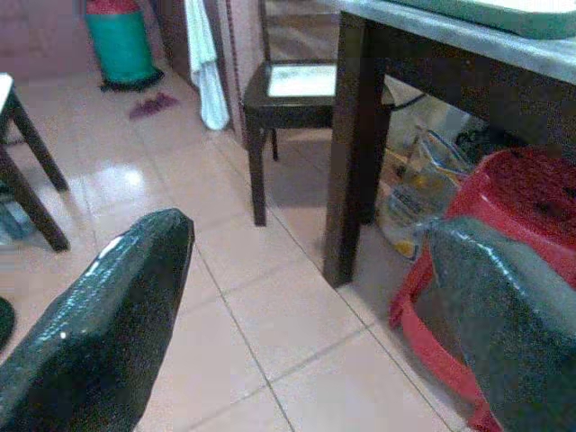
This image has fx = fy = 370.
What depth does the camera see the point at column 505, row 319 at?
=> 6.9 centimeters.
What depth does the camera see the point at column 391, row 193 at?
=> 106.3 centimeters.
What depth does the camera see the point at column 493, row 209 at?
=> 56.6 centimeters.
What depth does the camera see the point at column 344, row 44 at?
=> 59.8 centimeters.
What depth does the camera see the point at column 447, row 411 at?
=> 78.1 centimeters.
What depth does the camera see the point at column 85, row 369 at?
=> 5.7 centimeters.
